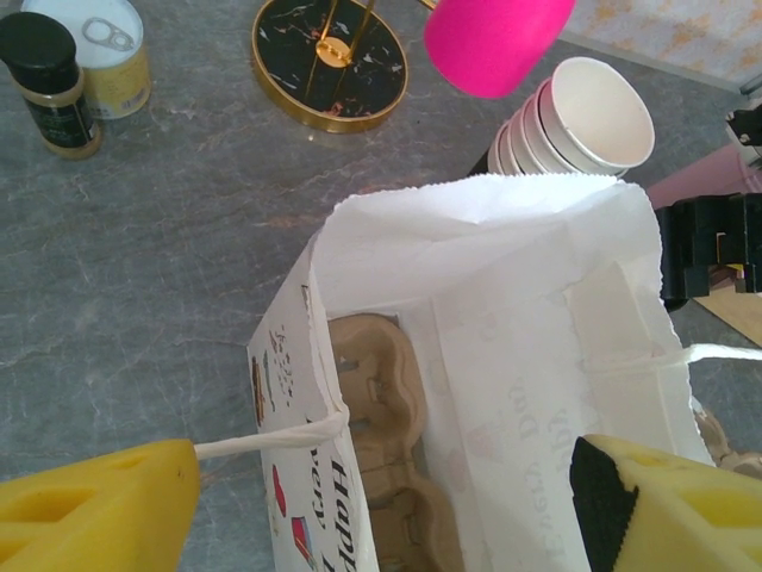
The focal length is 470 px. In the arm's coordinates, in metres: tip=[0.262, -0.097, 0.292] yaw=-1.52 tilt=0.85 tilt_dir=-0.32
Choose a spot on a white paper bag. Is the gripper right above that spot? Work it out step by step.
White paper bag: pixel (536, 298)
Where the gripper would land: (239, 448)
Error right in the picture ≈ 0.112 m
Error up in the picture ≈ 0.068 m
Picture right, in the arm's axes = (cos(yaw), sin(yaw)) = (cos(-1.52), sin(-1.52)) = (0.051, -0.999)
Picture up, in the arm's axes = (-sin(yaw), cos(yaw)) = (0.999, 0.051)
Move = error right × picture right + error up × picture up = 0.112 × (0.051, -0.999) + 0.068 × (0.999, 0.051) = (0.074, -0.108) m
Target = tip + move = (0.262, -0.097) + (0.074, -0.108) = (0.336, -0.205) m
Length of the move = √(0.074² + (-0.108)²) = 0.131 m
Lined up (within 0.02 m)? 0.131 ≥ 0.02, so no
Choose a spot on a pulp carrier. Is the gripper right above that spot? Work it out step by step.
Pulp carrier: pixel (375, 393)
Where the gripper would land: (239, 448)
Error right in the picture ≈ 0.098 m
Error up in the picture ≈ 0.041 m
Picture right, in the arm's axes = (cos(yaw), sin(yaw)) = (cos(-1.52), sin(-1.52)) = (0.051, -0.999)
Picture up, in the arm's axes = (-sin(yaw), cos(yaw)) = (0.999, 0.051)
Move = error right × picture right + error up × picture up = 0.098 × (0.051, -0.999) + 0.041 × (0.999, 0.051) = (0.046, -0.096) m
Target = tip + move = (0.262, -0.097) + (0.046, -0.096) = (0.308, -0.193) m
Length of the move = √(0.046² + (-0.096)²) = 0.106 m
Lined up (within 0.02 m)? 0.106 ≥ 0.02, so no
